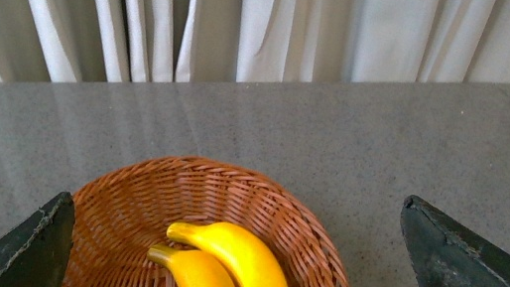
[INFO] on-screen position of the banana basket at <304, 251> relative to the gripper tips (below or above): below
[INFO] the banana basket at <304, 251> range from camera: 31.3 cm
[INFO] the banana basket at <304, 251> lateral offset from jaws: 7.0 cm right
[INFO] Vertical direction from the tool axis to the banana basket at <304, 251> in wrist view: down
